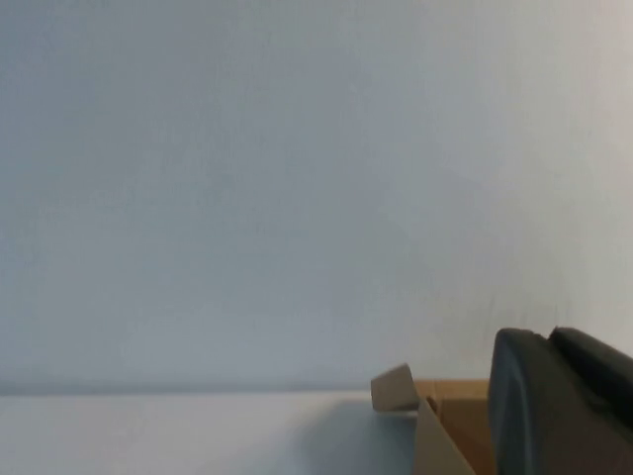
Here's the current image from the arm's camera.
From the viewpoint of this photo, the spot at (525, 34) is 66.9 cm away.
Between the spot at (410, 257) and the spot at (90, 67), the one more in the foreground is the spot at (90, 67).
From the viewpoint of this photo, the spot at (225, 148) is 67.8 cm away.
